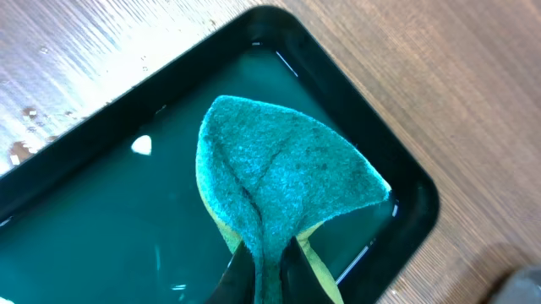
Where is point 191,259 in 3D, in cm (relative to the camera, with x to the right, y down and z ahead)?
(-5.2, 6.9, 17.6)

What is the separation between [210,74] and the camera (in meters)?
0.192

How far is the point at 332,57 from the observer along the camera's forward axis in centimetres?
22.9

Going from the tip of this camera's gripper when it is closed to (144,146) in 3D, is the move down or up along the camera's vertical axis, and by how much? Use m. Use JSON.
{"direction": "up", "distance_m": 0.038}

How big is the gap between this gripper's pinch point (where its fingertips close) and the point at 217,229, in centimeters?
9.5

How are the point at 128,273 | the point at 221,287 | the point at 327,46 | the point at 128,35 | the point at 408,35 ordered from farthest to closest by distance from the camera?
the point at 408,35, the point at 327,46, the point at 128,35, the point at 128,273, the point at 221,287

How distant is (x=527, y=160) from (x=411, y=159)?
178 millimetres

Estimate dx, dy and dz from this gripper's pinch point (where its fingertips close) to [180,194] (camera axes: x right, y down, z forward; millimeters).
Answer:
(-59, -6, 84)

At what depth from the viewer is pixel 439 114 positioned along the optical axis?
0.247 metres

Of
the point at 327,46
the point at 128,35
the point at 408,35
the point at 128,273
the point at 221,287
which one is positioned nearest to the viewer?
the point at 221,287

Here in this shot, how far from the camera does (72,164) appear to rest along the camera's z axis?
0.156 m

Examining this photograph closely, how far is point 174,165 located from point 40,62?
10.8cm

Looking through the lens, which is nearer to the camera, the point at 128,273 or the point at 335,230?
the point at 128,273

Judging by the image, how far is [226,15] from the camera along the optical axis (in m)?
0.211

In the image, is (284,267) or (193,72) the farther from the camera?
(193,72)

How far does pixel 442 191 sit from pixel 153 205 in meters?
0.231

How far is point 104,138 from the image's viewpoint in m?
0.160

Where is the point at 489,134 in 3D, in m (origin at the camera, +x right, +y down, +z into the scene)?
(0.207, -0.017, 0.258)

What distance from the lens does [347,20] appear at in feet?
0.783

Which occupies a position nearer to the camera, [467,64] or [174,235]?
[174,235]

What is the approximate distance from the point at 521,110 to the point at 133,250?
36.7cm

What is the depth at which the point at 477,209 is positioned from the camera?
24.1cm

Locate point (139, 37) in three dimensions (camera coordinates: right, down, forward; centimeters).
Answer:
(-9.4, -8.2, 19.2)

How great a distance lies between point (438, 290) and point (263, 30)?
0.796 ft

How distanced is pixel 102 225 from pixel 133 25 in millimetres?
138

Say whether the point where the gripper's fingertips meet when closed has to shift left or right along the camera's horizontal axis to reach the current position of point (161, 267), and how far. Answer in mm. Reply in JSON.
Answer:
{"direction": "left", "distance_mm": 68}

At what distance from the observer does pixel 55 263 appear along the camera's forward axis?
6.20 inches
